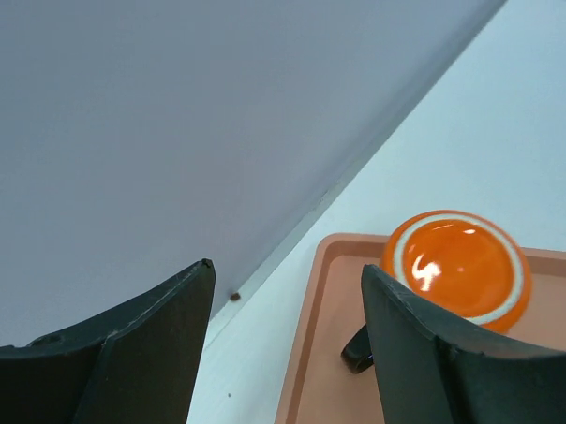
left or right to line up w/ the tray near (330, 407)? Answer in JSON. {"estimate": "right"}
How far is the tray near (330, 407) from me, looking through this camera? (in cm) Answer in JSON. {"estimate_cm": 25.3}
